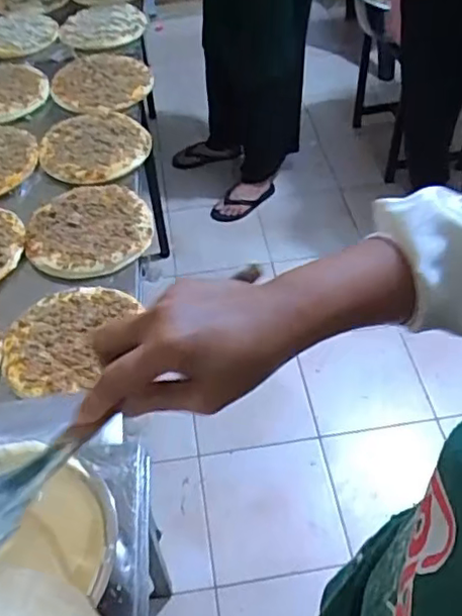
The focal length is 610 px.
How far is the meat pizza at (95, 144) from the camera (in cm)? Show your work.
Endpoints: (39, 152), (152, 147)
True span: about 21.6 cm
Apparent span = sqrt((152 - 39)^2 + (152 - 147)^2) = 113 px
Depth = focal length * true span / apparent span = 610 * 21.6 / 113 = 116.6 cm
